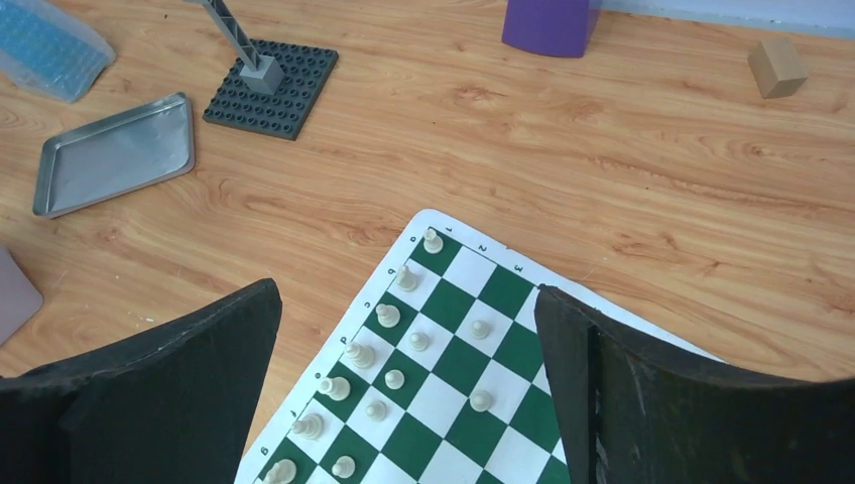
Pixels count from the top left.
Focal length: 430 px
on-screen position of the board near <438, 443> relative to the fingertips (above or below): below
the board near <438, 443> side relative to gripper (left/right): right
